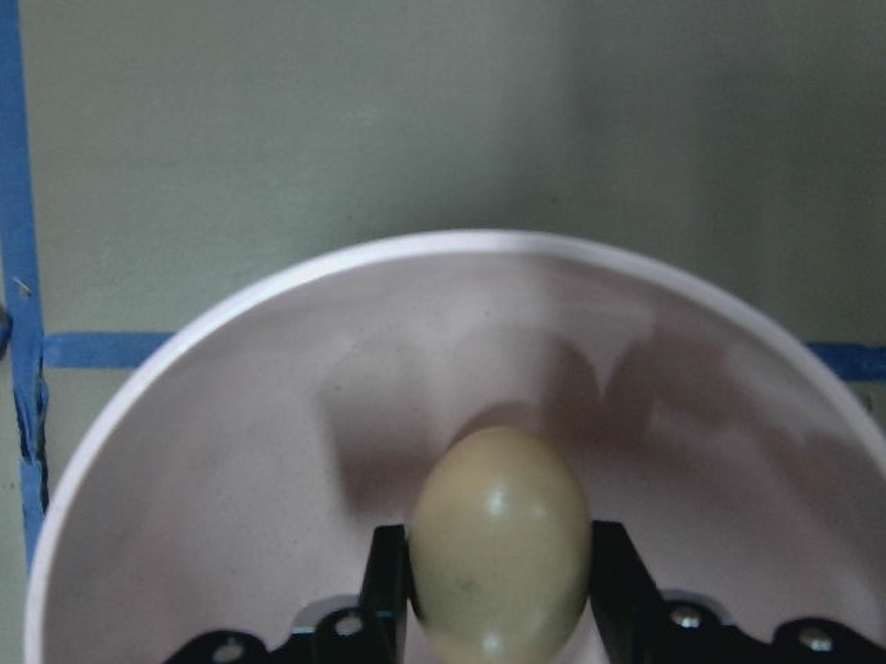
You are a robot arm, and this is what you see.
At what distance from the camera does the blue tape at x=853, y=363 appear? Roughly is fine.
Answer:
16 cm
